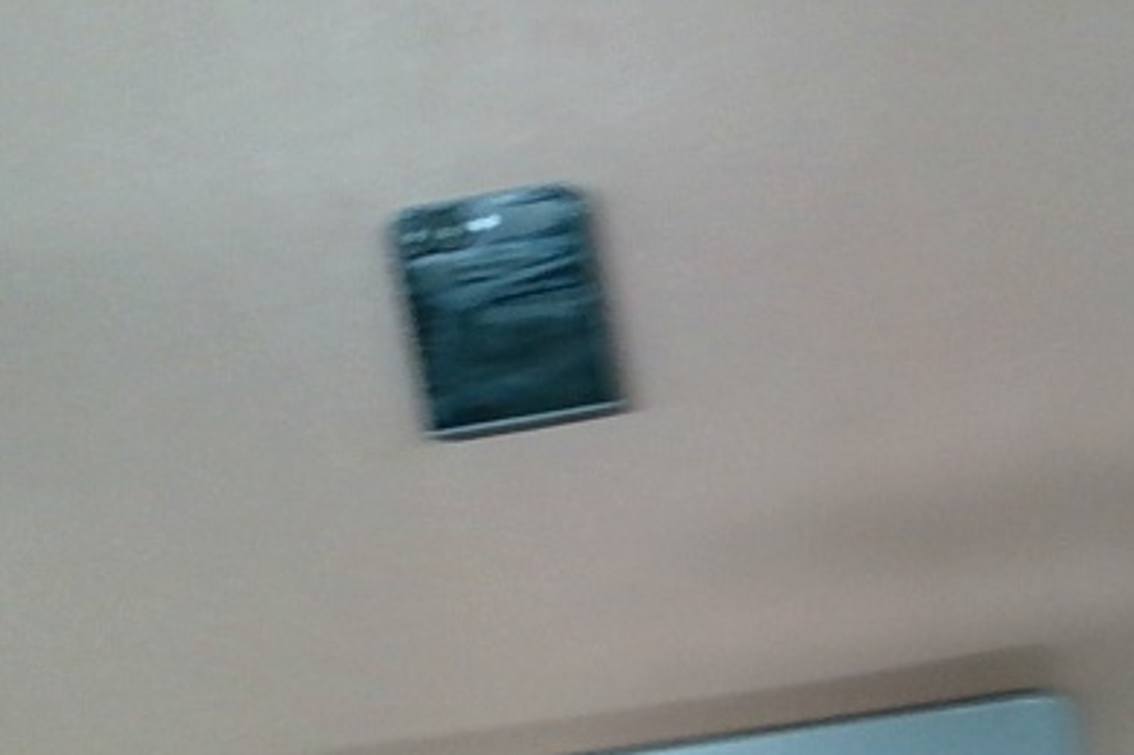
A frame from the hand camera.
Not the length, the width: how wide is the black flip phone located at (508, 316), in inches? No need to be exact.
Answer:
Edge to edge, the black flip phone located at (508, 316) spans 3 in.
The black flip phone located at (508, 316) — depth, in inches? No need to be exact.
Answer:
The black flip phone located at (508, 316) sits 16 in from the camera.
